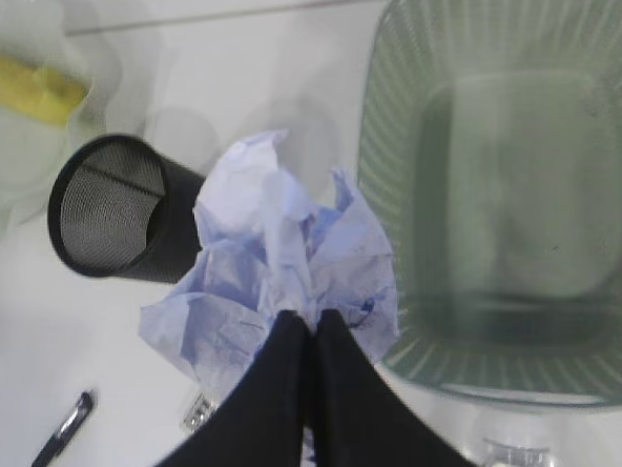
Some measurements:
Checking the spot at (575, 292) against the spot at (96, 350), the farther from the camera turns out to be the spot at (96, 350).
The range from the camera to the sage-green basket at (393, 123) is 32 cm.
Relative to the camera, the spot at (513, 102) sits at a depth of 33 cm.
The depth of the spot at (423, 81) is 34 cm.
From the spot at (505, 435) to the sage-green basket at (393, 123) it is 20 cm.
In the depth comparison of the spot at (505, 435) and the spot at (359, 84), the closer one is the spot at (505, 435).
Seen from the camera, the spot at (439, 332) lies at a depth of 32 cm.
As the crow flies, the spot at (359, 84) to the spot at (423, 81) is 5 cm.
